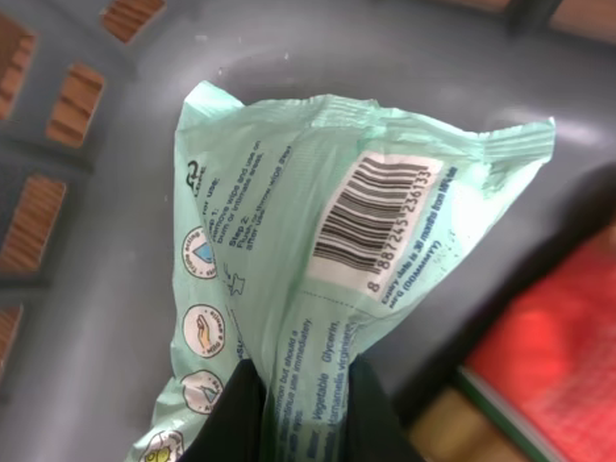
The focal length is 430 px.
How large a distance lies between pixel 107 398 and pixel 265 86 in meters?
0.107

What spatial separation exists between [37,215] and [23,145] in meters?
0.020

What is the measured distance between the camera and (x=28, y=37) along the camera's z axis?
0.091 m

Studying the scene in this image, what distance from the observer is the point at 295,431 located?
0.071m

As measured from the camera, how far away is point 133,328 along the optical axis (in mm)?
130

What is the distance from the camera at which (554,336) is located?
0.296ft

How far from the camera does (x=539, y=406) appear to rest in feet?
0.279

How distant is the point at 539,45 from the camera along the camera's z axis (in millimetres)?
103

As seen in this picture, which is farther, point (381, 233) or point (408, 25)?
point (408, 25)

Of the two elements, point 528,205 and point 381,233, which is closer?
point 381,233

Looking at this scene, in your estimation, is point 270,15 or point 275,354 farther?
point 270,15

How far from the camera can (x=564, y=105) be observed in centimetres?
11.0

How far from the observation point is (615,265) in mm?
89

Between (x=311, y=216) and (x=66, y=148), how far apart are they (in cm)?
7.2

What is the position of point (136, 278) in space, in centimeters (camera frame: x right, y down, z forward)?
(-5.3, 1.5, 12.9)

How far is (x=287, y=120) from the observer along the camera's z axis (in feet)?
0.328

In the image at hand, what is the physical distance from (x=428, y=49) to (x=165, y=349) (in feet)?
0.373

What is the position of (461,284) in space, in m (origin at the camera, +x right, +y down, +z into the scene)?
(0.041, 0.014, 0.115)

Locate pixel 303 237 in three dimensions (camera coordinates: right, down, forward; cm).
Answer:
(-0.1, 0.1, 8.4)

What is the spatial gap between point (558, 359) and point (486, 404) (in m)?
0.017

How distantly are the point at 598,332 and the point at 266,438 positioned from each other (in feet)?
0.222
